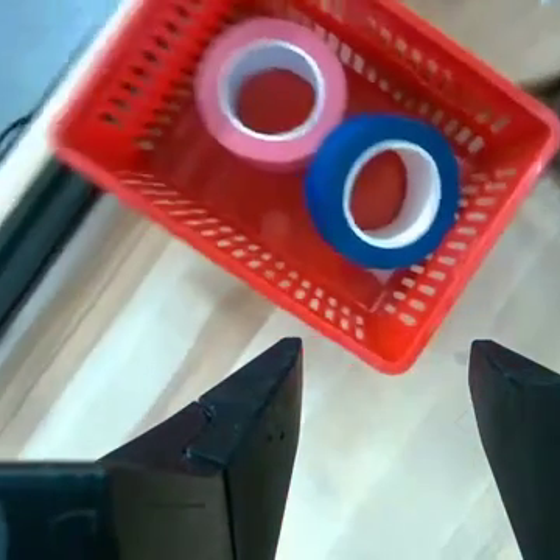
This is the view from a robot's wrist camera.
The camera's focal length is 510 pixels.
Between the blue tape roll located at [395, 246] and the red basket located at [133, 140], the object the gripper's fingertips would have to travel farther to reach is the red basket.
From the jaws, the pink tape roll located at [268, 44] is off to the left as seen in the photo.
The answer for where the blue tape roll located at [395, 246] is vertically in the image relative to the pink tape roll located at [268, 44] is down.
